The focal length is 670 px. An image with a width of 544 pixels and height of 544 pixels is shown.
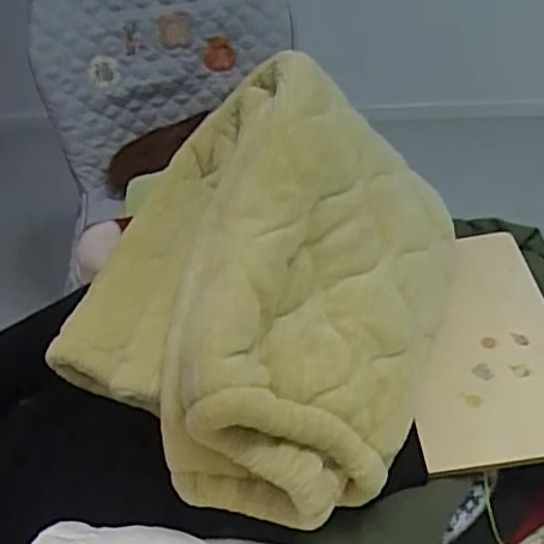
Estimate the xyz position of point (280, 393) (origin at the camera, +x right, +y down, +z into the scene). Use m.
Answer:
(0.007, 0.096, 0.526)

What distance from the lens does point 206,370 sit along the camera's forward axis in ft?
1.61

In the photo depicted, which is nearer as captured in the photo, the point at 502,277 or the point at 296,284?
the point at 296,284

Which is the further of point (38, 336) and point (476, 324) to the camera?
point (38, 336)

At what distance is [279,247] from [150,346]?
0.501 feet

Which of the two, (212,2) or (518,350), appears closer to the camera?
(518,350)

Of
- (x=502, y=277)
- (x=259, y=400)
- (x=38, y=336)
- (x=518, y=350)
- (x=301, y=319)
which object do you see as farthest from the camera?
(x=38, y=336)

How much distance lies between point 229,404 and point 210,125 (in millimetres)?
399

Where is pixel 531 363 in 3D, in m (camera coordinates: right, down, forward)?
(0.260, 0.092, 0.671)

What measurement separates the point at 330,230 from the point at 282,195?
0.06 metres

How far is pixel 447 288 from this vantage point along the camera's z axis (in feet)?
2.21

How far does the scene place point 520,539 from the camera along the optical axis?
63.7cm

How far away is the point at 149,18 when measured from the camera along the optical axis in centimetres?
125.2

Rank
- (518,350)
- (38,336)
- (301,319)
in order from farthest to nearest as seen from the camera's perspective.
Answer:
(38,336) > (518,350) > (301,319)

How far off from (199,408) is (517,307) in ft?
1.30

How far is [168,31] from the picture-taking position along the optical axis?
4.071ft

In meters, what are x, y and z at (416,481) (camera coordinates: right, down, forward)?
(0.132, 0.192, 0.608)

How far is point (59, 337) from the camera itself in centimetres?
63.2

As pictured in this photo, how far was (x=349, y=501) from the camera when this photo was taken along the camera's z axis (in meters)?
0.55

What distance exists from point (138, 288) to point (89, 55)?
0.69 meters

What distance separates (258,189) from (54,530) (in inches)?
13.55

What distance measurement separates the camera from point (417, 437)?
0.61 metres

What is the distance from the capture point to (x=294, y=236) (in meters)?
0.58
